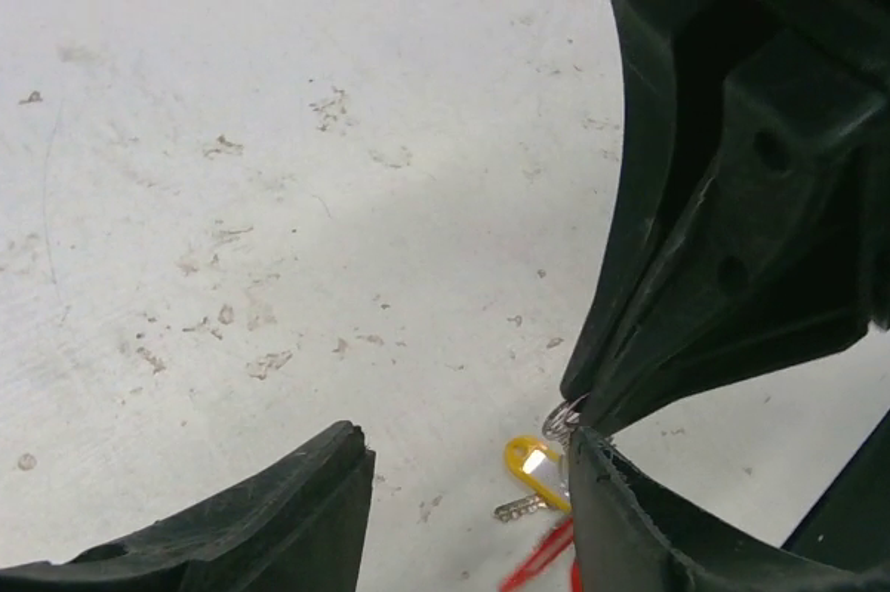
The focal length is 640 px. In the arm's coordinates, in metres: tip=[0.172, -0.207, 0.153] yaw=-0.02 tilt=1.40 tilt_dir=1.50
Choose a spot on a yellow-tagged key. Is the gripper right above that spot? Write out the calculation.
Yellow-tagged key: pixel (532, 456)
Where the gripper would land: (375, 560)
Gap right in the image ≈ 0.070 m
Gap up in the image ≈ 0.053 m
Image right, in the arm's axes = (cos(yaw), sin(yaw)) = (cos(-0.02), sin(-0.02)) = (1.000, -0.020)
Image up, in the arm's axes = (-sin(yaw), cos(yaw)) = (0.020, 1.000)
Move = gap right * image right + gap up * image up = 0.070 * (1.000, -0.020) + 0.053 * (0.020, 1.000) = (0.071, 0.052) m
Target = tip + move = (0.172, -0.207) + (0.071, 0.052) = (0.243, -0.155) m
Distance to move = sqrt(0.071^2 + 0.052^2) = 0.088 m
Lined up (within 0.02 m)? 0.088 >= 0.02, so no
